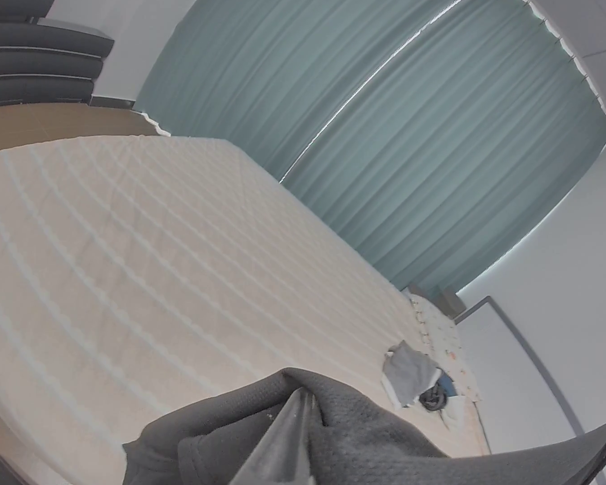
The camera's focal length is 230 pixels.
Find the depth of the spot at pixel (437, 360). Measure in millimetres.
925 millimetres

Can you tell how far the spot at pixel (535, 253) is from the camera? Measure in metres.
1.237 metres

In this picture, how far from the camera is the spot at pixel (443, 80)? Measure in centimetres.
128.5 centimetres

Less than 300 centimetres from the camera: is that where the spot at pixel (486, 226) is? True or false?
true

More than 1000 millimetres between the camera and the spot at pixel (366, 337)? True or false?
false

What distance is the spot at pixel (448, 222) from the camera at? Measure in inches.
62.7 inches

